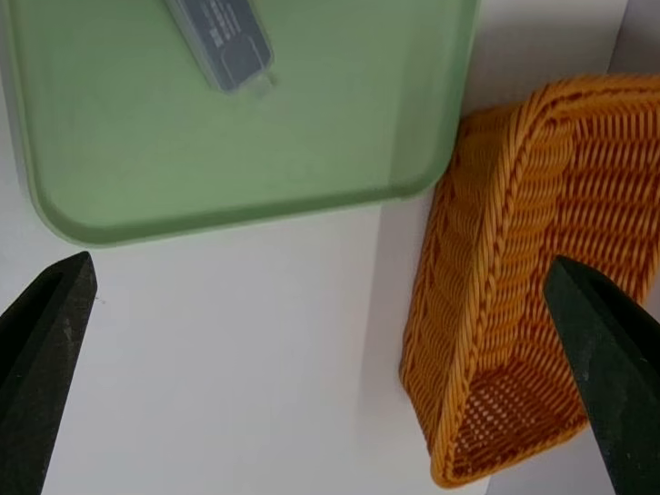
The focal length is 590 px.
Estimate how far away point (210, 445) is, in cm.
41.8
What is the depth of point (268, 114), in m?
0.329
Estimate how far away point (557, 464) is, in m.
0.568
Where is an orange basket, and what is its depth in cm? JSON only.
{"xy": [566, 180], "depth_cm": 46.6}
